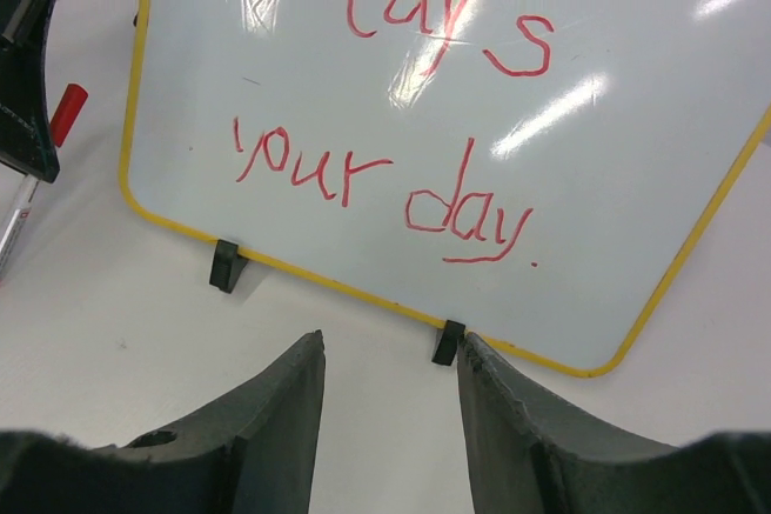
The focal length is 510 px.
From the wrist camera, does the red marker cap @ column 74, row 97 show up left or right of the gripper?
Looks like left.

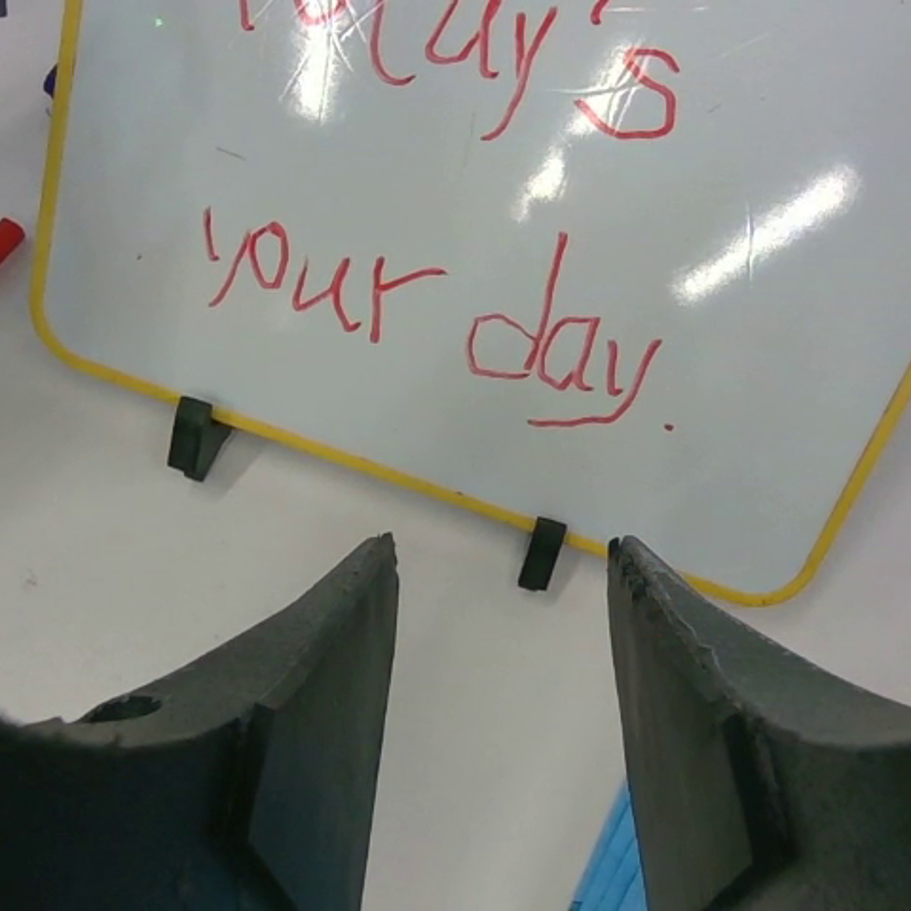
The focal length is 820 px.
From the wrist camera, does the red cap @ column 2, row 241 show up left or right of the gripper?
Looks like left.

